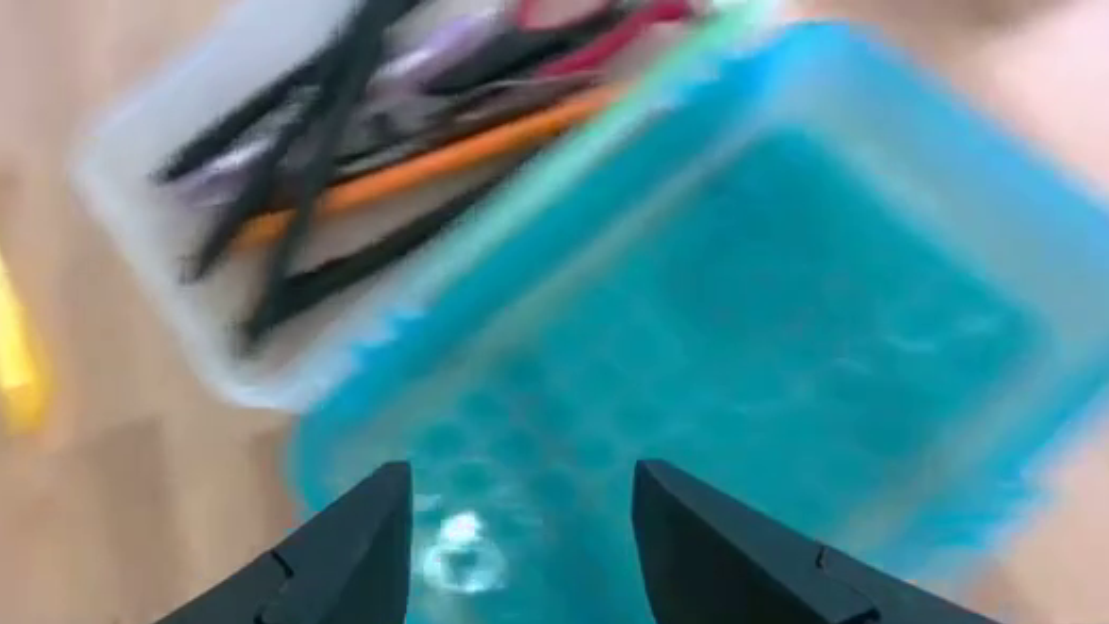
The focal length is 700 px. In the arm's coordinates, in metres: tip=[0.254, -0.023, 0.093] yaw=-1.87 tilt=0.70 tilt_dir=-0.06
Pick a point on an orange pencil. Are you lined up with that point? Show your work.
Orange pencil: pixel (528, 130)
Going straight down, the gripper lands at: (575, 550)
Offset right in the image ≈ -0.008 m
Offset up in the image ≈ 0.130 m
Image right, in the arm's axes = (cos(yaw), sin(yaw)) = (cos(-1.87), sin(-1.87)) = (-0.295, -0.956)
Image up, in the arm's axes = (-sin(yaw), cos(yaw)) = (0.956, -0.295)
Move = offset right * image right + offset up * image up = -0.008 * (-0.295, -0.956) + 0.130 * (0.956, -0.295) = (0.127, -0.031) m
Target = tip + move = (0.254, -0.023) + (0.127, -0.031) = (0.381, -0.054) m
Length of the move = sqrt(0.127^2 + (-0.031)^2) = 0.131 m
Lined up (within 0.02 m)? 0.131 >= 0.02, so no
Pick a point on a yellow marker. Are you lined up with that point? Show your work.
Yellow marker: pixel (18, 375)
Going straight down, the gripper lands at: (575, 550)
Offset right in the image ≈ -0.188 m
Offset up in the image ≈ 0.059 m
Image right, in the arm's axes = (cos(yaw), sin(yaw)) = (cos(-1.87), sin(-1.87)) = (-0.295, -0.956)
Image up, in the arm's axes = (-sin(yaw), cos(yaw)) = (0.956, -0.295)
Move = offset right * image right + offset up * image up = -0.188 * (-0.295, -0.956) + 0.059 * (0.956, -0.295) = (0.112, 0.162) m
Target = tip + move = (0.254, -0.023) + (0.112, 0.162) = (0.366, 0.139) m
Length of the move = sqrt(0.112^2 + 0.162^2) = 0.197 m
Lined up (within 0.02 m)? 0.197 >= 0.02, so no
